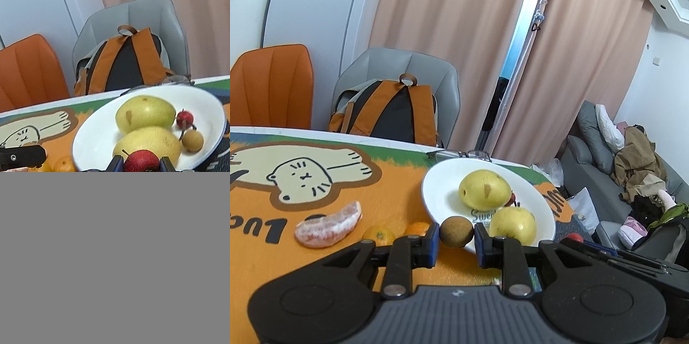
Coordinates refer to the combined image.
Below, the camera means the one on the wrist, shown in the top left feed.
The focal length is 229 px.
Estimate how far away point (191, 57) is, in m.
1.496
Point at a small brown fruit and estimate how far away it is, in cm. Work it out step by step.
Position in the image: (192, 141)
Edge pixels: (186, 151), (198, 131)
Span in the image = sqrt((198 - 186)**2 + (151 - 131)**2) = 23 px
True span ~ 2.8 cm
Distance = focal length * true span / span in the image = 229 * 2.8 / 23 = 27.9 cm
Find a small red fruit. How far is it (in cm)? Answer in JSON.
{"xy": [141, 171], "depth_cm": 12.9}
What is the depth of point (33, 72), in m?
1.061
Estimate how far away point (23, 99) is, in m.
1.090
